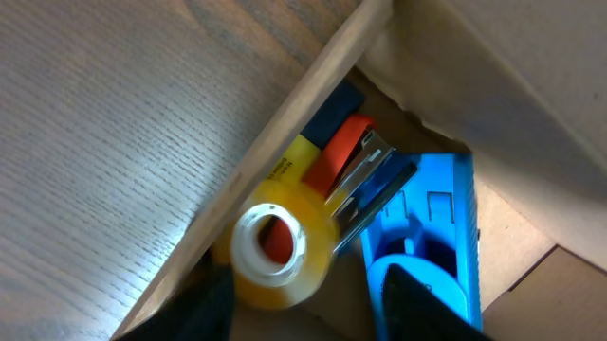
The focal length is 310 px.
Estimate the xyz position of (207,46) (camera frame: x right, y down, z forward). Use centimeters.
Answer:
(-4.7, -6.0, 14.7)

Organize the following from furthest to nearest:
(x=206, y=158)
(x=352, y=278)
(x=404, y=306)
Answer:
(x=352, y=278)
(x=206, y=158)
(x=404, y=306)

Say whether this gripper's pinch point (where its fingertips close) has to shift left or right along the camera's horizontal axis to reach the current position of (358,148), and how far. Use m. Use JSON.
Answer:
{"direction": "right", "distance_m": 0.024}

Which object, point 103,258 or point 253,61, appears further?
point 103,258

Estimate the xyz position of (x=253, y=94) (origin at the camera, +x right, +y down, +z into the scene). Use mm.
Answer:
(-26, -39, 154)

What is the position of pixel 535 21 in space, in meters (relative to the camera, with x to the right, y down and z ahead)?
(0.048, -0.031, 0.063)

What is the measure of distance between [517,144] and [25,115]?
0.699 feet

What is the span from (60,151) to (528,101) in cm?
19.7

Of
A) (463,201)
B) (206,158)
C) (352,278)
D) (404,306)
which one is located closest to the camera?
(404,306)

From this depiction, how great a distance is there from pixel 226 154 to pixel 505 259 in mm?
180

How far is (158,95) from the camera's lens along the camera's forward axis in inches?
5.98

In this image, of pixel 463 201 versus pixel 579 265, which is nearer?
pixel 463 201

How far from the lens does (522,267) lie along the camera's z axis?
0.633 ft

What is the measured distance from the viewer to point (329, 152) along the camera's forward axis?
0.458 feet

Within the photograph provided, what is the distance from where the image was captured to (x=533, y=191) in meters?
0.127

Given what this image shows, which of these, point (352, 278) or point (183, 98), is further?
point (352, 278)

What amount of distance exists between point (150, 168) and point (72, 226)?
58mm

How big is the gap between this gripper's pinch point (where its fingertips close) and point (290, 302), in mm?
54

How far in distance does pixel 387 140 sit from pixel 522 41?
102 millimetres

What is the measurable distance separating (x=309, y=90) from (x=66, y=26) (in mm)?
144

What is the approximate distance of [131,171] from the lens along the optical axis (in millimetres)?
162

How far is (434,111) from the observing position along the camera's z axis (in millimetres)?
126

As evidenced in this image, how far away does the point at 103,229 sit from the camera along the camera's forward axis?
170 mm

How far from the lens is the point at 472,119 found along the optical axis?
0.338ft

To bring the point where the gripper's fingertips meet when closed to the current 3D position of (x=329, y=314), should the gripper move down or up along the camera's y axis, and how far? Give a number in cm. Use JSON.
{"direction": "down", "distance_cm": 5.7}

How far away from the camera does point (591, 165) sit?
0.075 metres

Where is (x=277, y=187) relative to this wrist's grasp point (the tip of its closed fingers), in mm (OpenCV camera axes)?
(-12, -26, 48)
